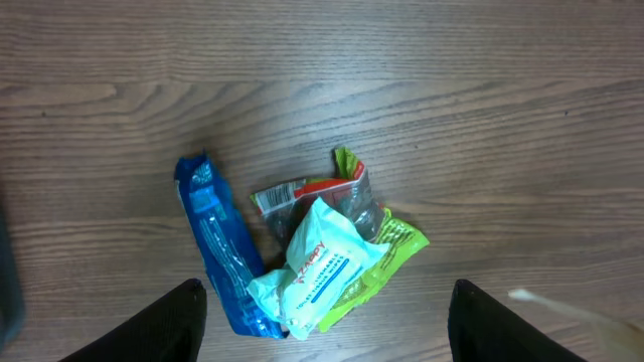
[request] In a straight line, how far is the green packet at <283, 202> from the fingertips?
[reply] 206 millimetres
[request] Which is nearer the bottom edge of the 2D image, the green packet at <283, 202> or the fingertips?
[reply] The fingertips
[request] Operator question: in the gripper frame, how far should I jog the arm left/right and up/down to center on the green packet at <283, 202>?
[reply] Left: 36 millimetres and down: 76 millimetres
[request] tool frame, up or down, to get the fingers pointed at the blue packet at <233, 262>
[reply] Down
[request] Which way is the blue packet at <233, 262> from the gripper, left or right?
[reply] Left
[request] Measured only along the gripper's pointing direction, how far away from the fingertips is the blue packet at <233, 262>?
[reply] 159 millimetres
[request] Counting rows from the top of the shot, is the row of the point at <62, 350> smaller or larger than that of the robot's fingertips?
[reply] Larger
